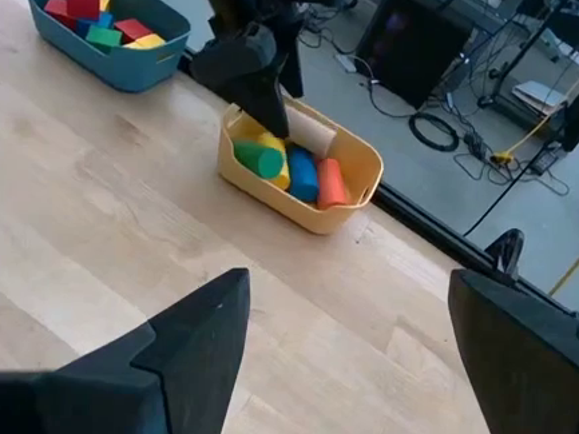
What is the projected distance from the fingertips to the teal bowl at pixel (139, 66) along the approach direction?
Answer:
About 342mm.
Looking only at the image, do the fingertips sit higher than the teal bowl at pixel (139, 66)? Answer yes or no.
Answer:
No.
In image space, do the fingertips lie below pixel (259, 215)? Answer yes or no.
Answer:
Yes.
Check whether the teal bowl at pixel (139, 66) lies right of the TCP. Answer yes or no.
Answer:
No.
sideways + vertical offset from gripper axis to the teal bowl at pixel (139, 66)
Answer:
Left: 176mm / up: 38mm.
